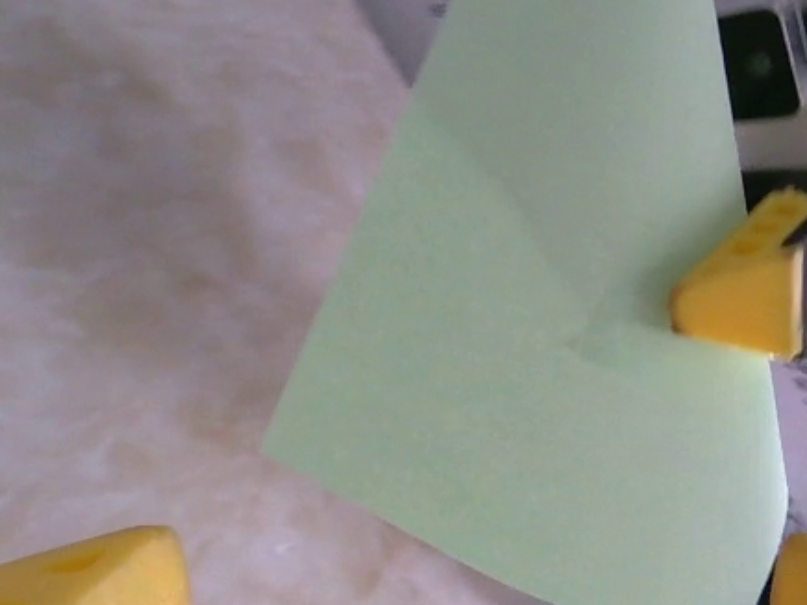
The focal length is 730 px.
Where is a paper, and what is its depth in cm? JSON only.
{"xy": [496, 389], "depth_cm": 22.1}
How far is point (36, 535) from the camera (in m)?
0.282
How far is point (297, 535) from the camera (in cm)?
38.2
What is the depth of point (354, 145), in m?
0.603
